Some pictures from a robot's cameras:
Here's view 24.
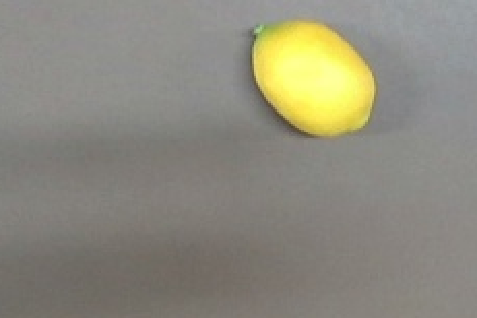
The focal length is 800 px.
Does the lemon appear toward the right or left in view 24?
right
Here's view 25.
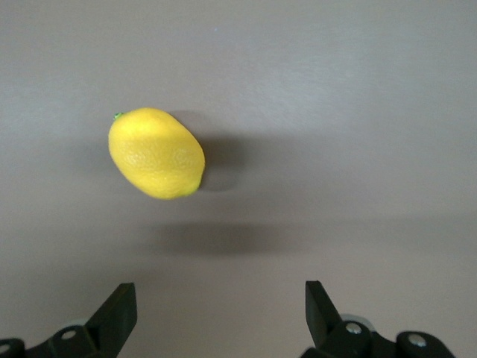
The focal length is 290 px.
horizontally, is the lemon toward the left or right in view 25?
left
